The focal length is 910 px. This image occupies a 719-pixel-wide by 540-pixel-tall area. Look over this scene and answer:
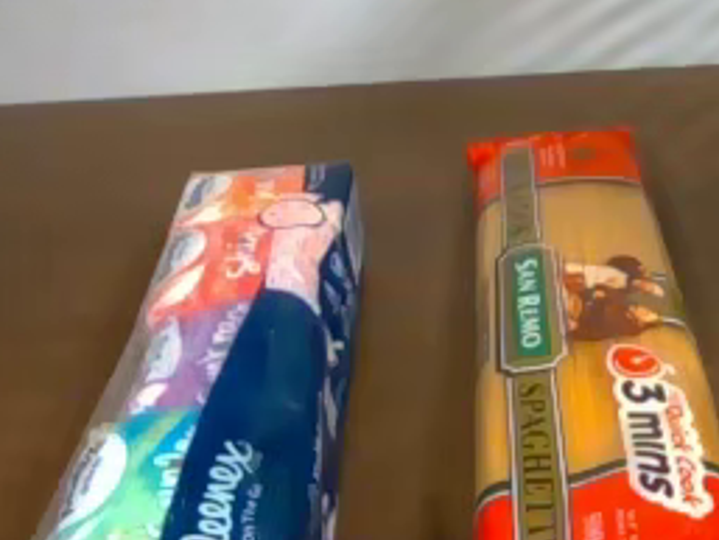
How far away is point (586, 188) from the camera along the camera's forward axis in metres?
0.412

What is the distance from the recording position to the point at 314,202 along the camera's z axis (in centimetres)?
38.1

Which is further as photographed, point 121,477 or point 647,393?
point 647,393

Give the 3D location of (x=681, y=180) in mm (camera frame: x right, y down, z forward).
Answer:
(174, -48, 470)

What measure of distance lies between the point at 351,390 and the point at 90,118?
0.340m

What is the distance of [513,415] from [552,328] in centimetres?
4.4

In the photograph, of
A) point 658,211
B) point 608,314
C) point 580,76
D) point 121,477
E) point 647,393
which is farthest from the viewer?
point 580,76

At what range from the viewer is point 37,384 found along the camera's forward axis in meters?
0.407

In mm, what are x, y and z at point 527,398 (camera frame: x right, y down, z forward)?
(58, 44, 309)

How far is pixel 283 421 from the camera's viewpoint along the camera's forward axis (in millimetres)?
282

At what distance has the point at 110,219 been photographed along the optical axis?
1.689ft

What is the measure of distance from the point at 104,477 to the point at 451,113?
36.0cm

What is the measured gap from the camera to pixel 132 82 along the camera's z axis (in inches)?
25.17

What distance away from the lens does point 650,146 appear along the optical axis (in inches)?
19.79

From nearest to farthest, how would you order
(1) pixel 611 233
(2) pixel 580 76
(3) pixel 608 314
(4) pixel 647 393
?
(4) pixel 647 393 → (3) pixel 608 314 → (1) pixel 611 233 → (2) pixel 580 76

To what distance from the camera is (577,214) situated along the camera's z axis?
394 mm

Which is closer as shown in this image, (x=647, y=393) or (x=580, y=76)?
(x=647, y=393)

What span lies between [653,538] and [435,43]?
413mm

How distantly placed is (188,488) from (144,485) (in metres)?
0.014

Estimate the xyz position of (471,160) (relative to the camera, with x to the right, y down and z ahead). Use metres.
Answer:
(0.060, -0.058, 0.478)

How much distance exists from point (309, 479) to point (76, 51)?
1.453ft

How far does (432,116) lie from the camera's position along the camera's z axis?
1.863 ft
